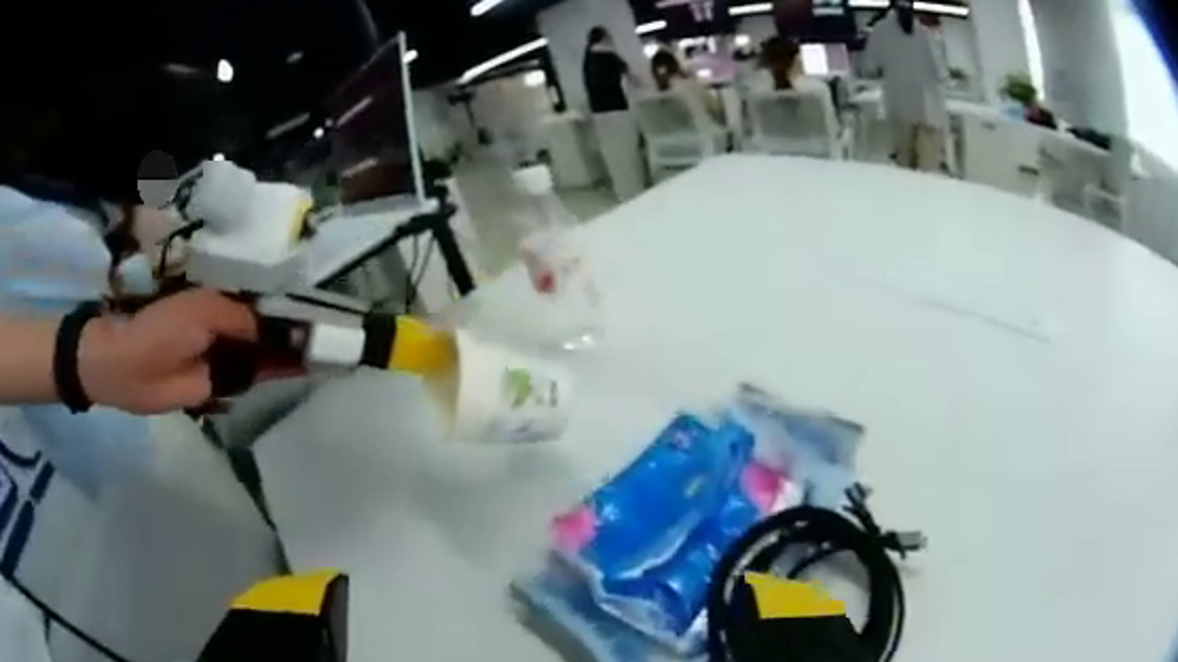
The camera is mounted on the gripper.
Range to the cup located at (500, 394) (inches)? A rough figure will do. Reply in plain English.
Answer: The cup located at (500, 394) lies at roughly 10in from the camera.
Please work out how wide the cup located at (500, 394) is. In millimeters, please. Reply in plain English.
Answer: Side to side, the width of the cup located at (500, 394) is about 55mm.
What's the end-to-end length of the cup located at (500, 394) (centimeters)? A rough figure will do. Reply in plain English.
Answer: In the real world, the longest dimension of the cup located at (500, 394) is about 8cm.
